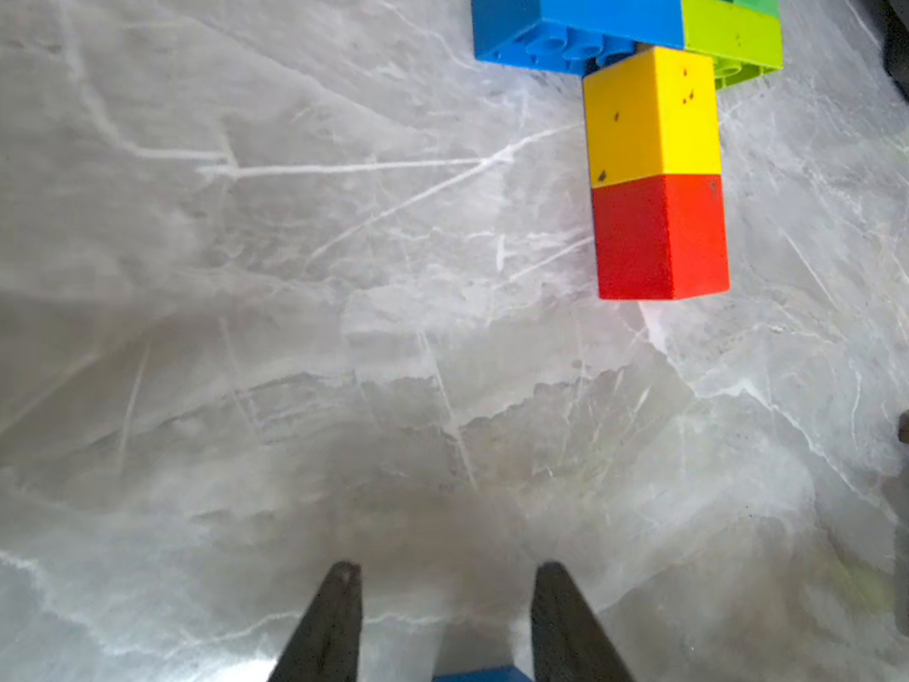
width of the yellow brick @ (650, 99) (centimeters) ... 4.4
